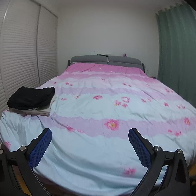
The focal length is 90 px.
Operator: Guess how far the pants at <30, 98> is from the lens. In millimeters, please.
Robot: 472 mm
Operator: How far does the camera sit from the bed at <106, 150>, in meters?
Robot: 0.288 m
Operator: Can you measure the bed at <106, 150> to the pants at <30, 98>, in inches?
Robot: 20.6 in
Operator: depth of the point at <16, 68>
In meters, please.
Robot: 0.893 m
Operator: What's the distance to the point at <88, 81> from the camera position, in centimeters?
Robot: 94.4 cm
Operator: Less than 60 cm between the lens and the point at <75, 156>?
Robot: yes
